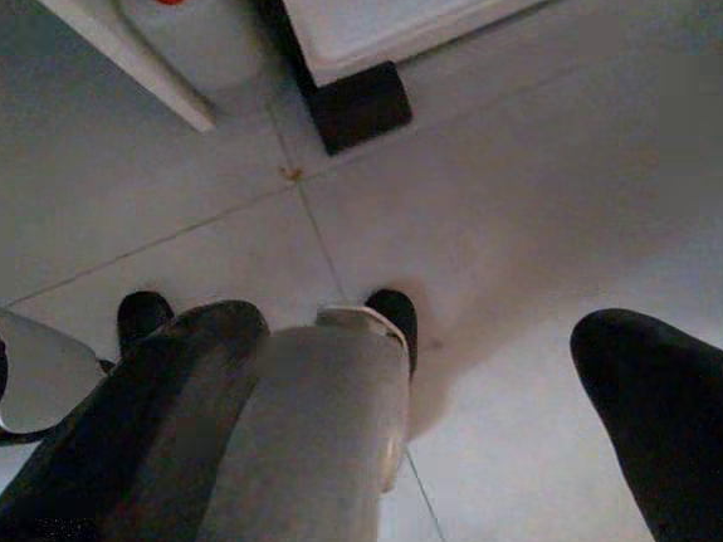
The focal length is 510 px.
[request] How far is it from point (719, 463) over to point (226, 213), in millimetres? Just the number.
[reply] 588
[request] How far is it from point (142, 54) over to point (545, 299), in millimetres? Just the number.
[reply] 491
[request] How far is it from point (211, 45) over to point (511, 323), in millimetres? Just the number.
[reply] 445
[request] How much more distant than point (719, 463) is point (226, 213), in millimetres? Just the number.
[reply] 544
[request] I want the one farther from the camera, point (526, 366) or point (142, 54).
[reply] point (526, 366)
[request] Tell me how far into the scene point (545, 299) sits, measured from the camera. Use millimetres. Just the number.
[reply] 585
